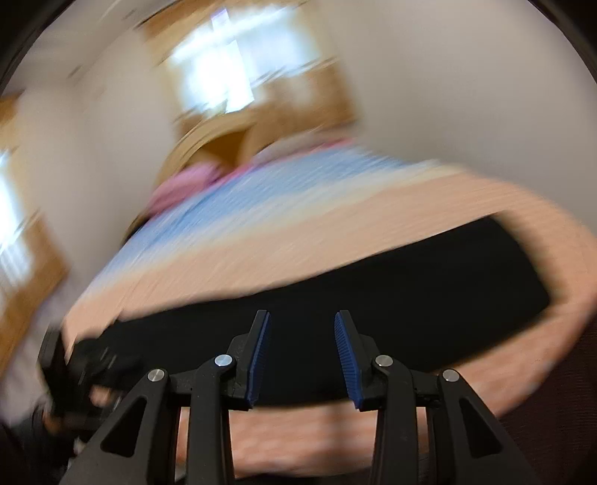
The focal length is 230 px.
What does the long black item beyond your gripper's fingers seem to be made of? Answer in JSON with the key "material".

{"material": "fabric"}

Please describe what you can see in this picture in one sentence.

Your two black gripper fingers with blue inner pads are in front of a bed with a peach, cream and blue cover, on which a long black garment-like cloth is spread, with pillows, a curved headboard and bright curtained windows blurred in the background.

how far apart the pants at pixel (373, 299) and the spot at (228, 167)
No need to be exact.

From the pants at pixel (373, 299) to the spot at (228, 167) it is 1933 millimeters.

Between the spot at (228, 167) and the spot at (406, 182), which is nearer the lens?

Looking at the spot at (406, 182) and the spot at (228, 167), the camera sits closer to the spot at (406, 182).

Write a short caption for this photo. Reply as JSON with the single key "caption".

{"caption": "A robot gripper in front of a bed with dark fabric laid across it"}

